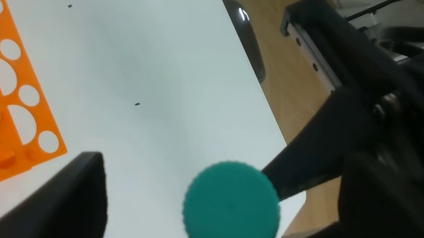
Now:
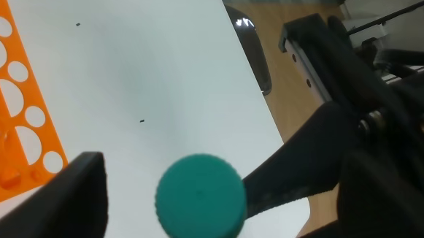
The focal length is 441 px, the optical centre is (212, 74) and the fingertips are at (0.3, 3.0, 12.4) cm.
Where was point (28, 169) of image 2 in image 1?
[23, 149]
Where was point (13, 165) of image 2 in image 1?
[7, 145]
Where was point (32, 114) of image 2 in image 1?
[26, 93]
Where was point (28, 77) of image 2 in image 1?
[20, 55]
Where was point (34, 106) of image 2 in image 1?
[28, 84]
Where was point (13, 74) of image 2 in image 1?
[5, 52]
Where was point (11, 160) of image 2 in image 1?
[5, 140]
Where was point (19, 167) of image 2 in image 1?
[14, 147]
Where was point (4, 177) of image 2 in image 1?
out of view
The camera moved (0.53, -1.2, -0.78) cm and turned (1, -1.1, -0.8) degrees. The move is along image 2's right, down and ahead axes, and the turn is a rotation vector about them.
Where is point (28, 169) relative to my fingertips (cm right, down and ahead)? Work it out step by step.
Match in image 1: (23, 149)
Lens distortion: small
With the camera's turn undone = (23, 149) rotated by (-1, 1.1, 0.8) degrees = (31, 154)
Parallax in y = 154 - 169 = -15 px
Pixels from centre = 154 - 74 = 80 px
Depth = (focal length × move down - pixels from centre × move ahead) / parallax = (441 × (-1.2) - 80 × (-0.78)) / (-15) = (-529.2 - (-62.4)) / (-15) = -466.8 / (-15) = 31.1 cm
Right of the camera ≈ -12.8 cm
Down from the camera ≈ 6.6 cm
Offset = (right, down, depth) - fingertips = (-12.8, 6.6, 31.1) - (0.3, 3.0, 12.4) = (-13.1, 3.6, 18.7) cm
Between the fingers? no
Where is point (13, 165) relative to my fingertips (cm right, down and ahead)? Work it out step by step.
Match in image 1: (7, 145)
Lens distortion: small, but the parallax is too slight for a reliable depth
Estimated depth ≈ 30.8 cm
Right of the camera ≈ -13.7 cm
Down from the camera ≈ 6.3 cm
Offset = (right, down, depth) - fingertips = (-13.7, 6.3, 30.8) - (0.3, 3.0, 12.4) = (-14.0, 3.3, 18.4) cm
Between the fingers? no
